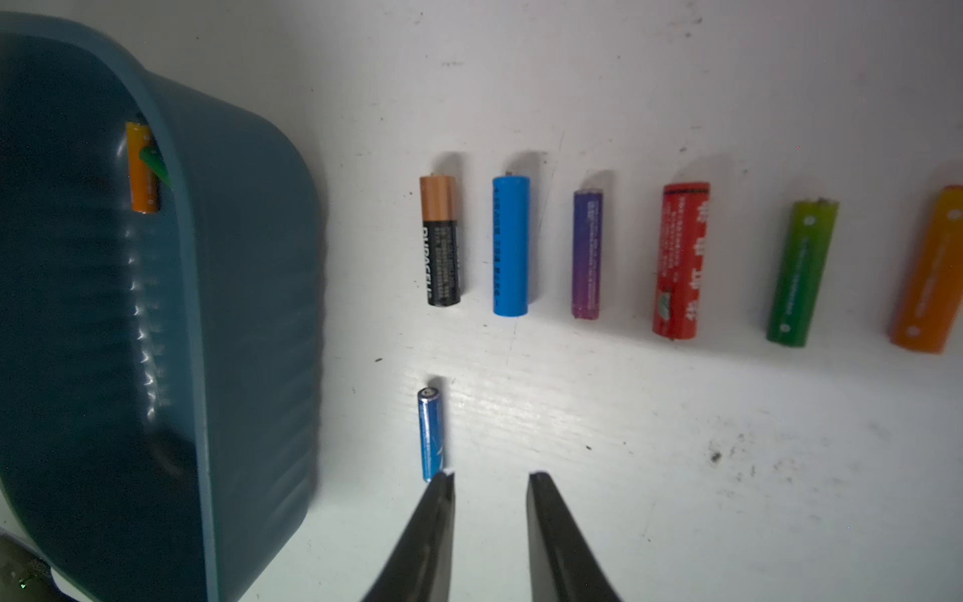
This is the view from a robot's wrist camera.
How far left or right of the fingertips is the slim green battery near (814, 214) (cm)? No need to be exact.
right 10 centimeters
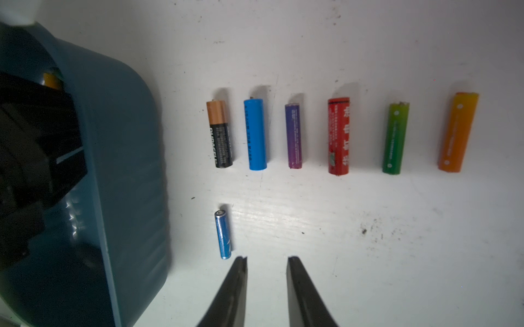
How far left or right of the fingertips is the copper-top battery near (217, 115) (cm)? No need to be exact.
left 3 centimeters
